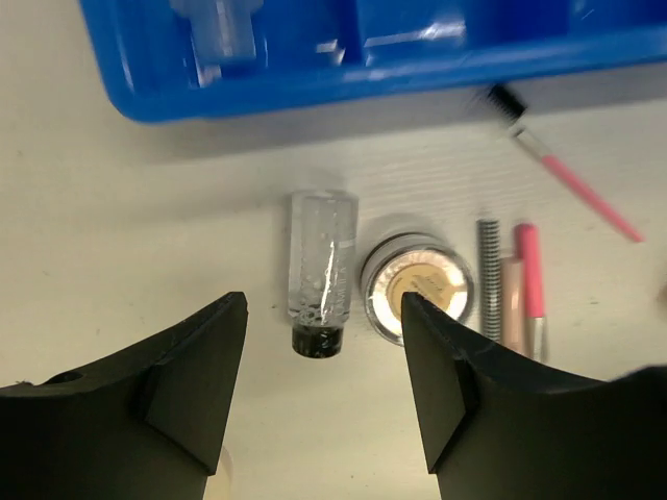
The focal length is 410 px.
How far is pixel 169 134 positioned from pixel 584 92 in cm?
22.8

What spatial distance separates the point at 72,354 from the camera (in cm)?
25.6

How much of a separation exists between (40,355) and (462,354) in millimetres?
276

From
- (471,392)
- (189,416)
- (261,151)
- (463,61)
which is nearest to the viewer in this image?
(471,392)

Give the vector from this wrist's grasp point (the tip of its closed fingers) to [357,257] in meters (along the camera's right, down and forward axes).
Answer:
(0.019, -0.015, 0.094)

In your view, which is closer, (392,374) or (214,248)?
(214,248)

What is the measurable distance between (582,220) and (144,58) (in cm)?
24.1

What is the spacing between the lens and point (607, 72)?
0.718 feet

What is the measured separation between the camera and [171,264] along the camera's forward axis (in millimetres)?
241

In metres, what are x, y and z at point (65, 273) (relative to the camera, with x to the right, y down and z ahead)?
(-0.162, 0.011, 0.241)

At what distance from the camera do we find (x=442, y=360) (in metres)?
0.088

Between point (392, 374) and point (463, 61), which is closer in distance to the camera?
point (463, 61)

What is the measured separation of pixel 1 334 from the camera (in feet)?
0.821

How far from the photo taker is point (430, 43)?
0.210m

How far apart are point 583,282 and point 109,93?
0.269m

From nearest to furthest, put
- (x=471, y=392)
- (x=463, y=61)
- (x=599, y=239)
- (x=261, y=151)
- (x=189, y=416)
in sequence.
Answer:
(x=471, y=392) < (x=189, y=416) < (x=463, y=61) < (x=261, y=151) < (x=599, y=239)

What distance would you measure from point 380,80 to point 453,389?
0.105 meters

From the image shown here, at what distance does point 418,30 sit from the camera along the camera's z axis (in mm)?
208

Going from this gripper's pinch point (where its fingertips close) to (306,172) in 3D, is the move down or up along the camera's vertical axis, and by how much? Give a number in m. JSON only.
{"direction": "up", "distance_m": 0.063}

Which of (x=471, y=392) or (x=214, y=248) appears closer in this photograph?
(x=471, y=392)

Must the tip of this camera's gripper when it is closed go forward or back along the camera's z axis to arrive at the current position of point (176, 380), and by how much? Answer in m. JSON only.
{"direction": "back", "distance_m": 0.064}

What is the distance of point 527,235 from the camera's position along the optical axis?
237 millimetres

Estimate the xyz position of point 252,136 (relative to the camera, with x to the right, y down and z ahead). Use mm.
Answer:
(-46, -65, 223)

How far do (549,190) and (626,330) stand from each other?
0.112 meters

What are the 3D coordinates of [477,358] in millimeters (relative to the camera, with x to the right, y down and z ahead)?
(29, 21, 83)

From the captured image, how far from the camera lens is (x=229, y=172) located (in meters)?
0.228

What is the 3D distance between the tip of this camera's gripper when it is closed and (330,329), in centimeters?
7.7
